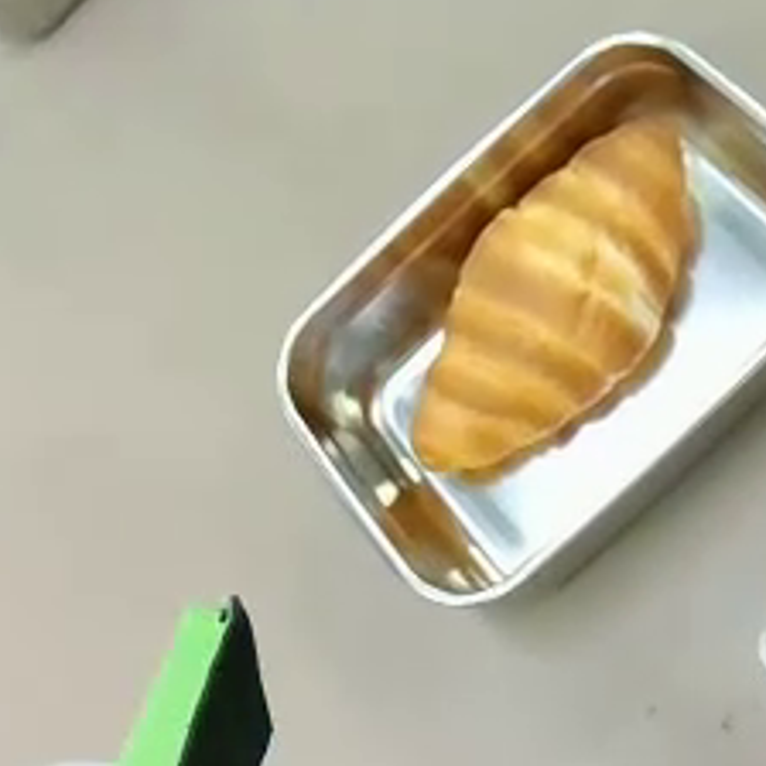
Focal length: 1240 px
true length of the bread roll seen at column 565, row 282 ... 12.9 centimetres
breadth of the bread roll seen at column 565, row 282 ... 6.8 centimetres
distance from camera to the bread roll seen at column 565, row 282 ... 40.7 centimetres
